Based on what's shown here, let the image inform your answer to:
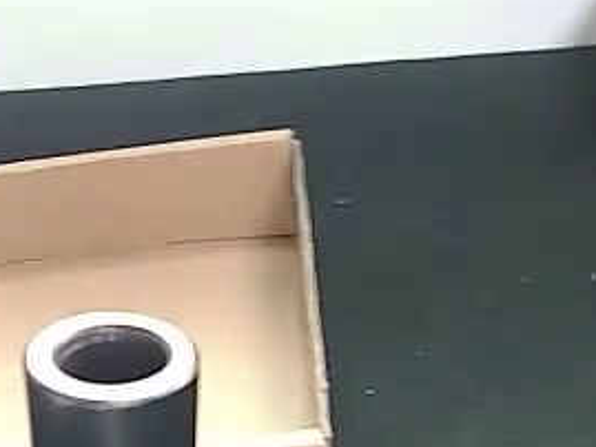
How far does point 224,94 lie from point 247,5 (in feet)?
0.138

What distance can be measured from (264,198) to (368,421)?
0.096m

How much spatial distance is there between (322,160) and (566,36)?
0.125 metres

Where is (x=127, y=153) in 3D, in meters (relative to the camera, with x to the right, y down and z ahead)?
(-0.060, -0.025, 0.357)

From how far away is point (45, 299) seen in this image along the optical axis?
1.212 ft

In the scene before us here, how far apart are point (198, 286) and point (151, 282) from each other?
1.9 cm

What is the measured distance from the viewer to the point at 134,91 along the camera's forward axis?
50.1cm

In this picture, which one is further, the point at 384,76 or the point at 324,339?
the point at 384,76

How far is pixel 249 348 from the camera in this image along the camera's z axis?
1.113ft

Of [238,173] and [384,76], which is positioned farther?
[384,76]

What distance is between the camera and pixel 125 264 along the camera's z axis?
1.254 ft

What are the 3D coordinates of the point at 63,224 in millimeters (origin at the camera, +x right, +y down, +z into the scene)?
(-88, 0, 374)

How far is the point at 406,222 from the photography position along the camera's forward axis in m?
0.397

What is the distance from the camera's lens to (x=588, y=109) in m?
0.447

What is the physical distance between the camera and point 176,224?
0.374 m

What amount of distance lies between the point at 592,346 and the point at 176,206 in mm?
148

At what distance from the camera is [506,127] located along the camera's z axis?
1.454 ft

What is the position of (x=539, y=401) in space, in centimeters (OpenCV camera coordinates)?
(7.2, 5.4, 31.5)

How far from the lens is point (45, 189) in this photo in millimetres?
364

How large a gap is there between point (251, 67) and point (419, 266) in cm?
16.2
